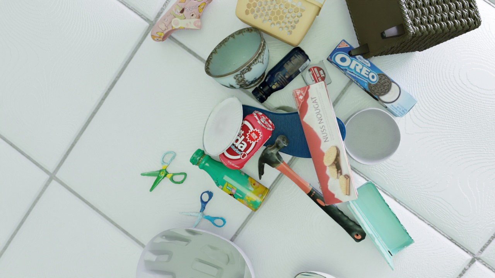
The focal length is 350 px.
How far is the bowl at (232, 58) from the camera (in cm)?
84.8
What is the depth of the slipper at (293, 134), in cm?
87.5
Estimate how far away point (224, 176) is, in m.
0.856
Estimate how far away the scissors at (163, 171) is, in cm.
93.7
